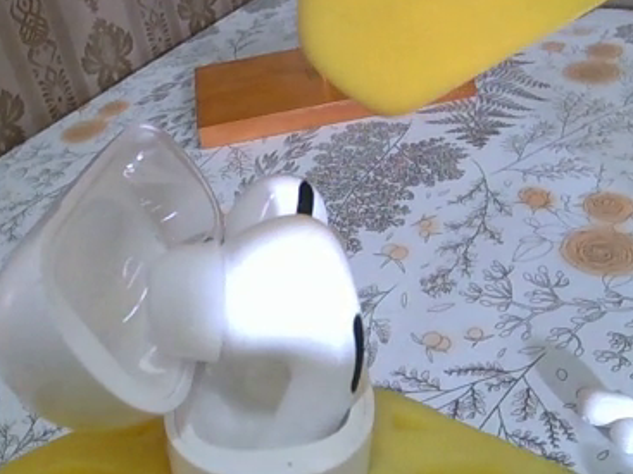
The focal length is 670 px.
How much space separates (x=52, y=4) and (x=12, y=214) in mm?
216

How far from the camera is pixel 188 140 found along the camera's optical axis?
0.517 metres

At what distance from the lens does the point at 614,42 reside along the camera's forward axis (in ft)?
1.829

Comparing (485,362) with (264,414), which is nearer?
(264,414)

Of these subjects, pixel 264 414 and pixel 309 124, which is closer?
pixel 264 414

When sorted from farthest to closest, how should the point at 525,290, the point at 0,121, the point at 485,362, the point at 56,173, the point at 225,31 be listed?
the point at 225,31, the point at 0,121, the point at 56,173, the point at 525,290, the point at 485,362

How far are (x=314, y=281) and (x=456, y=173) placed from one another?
38.3cm

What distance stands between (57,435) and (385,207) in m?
0.223

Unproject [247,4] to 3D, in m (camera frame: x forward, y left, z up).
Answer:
(0.766, 0.081, 0.273)

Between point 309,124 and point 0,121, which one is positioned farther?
point 0,121

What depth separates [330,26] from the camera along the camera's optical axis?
6.8 centimetres

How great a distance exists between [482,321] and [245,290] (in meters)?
0.283

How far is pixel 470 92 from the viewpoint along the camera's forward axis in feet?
1.695

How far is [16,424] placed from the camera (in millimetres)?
313

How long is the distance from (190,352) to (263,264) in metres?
0.011

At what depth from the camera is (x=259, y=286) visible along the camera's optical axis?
6.6 centimetres

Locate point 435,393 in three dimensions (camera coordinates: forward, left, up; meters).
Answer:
(0.303, -0.051, -0.068)

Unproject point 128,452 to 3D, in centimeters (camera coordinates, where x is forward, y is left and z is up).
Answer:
(7.1, 2.0, -2.3)

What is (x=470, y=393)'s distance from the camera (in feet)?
0.988

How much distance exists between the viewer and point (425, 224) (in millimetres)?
398

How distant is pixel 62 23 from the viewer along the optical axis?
57.7 cm

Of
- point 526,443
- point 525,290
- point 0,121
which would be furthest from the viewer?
point 0,121

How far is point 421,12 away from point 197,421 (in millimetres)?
43
